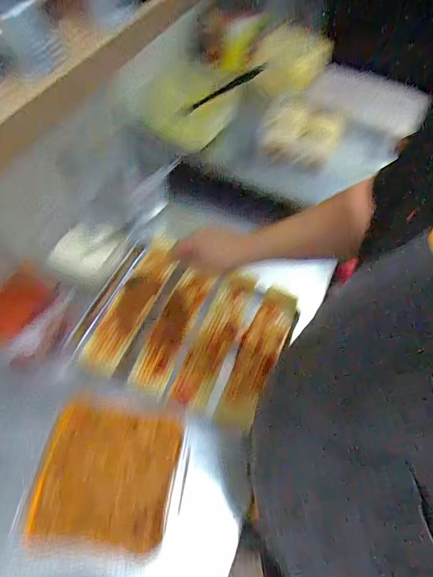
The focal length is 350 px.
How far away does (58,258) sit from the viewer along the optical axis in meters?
0.73

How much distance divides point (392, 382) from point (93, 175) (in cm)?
70.6

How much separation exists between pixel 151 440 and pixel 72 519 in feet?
0.43

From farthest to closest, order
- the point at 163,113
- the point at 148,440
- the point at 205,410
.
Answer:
the point at 163,113 > the point at 205,410 > the point at 148,440

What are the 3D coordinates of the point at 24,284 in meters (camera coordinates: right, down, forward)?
(-0.368, -0.008, 0.680)

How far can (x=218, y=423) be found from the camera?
26.74 inches

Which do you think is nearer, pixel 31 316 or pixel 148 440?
pixel 148 440

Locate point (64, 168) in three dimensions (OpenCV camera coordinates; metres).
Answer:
(-0.316, -0.250, 0.739)

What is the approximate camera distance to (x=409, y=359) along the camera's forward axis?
0.34 m

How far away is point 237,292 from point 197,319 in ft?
0.33

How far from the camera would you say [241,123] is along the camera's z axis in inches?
33.34

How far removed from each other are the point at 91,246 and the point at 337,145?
621mm

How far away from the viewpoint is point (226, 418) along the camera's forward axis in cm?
68.5

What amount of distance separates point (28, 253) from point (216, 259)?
1.247 ft

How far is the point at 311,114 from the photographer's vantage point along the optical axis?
0.88 metres

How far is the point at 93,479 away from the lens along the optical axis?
0.47 metres

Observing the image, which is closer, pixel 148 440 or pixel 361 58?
pixel 148 440

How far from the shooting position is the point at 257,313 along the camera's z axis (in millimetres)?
751

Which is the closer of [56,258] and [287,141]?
[56,258]

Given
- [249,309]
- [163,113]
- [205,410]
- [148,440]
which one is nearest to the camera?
[148,440]

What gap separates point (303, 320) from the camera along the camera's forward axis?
0.76 meters

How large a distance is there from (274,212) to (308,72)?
342 millimetres

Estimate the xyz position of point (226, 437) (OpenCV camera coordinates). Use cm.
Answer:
(1.9, 28.5, 67.9)
